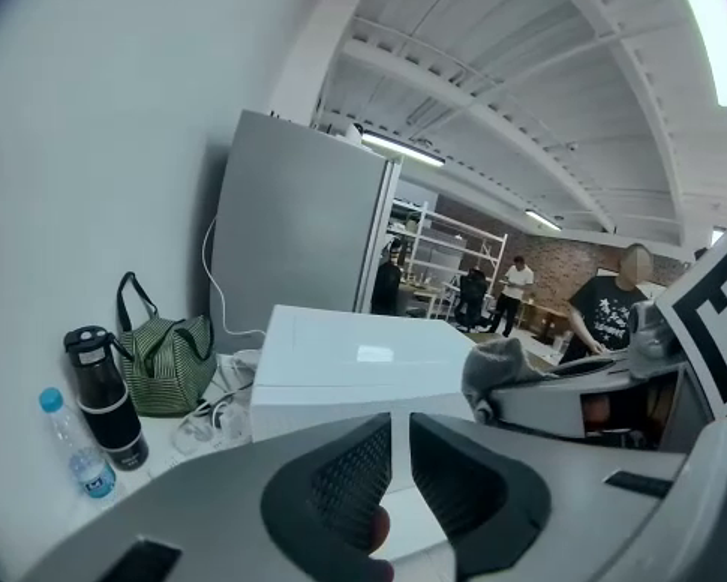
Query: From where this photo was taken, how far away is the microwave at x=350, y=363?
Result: About 32.0 cm
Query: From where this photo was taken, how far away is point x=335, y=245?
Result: About 77.2 cm
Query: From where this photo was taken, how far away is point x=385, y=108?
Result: About 207.9 cm
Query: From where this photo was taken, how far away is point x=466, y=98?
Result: About 153.7 cm
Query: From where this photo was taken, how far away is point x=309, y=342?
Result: About 35.9 cm
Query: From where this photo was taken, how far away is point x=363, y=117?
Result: About 236.8 cm
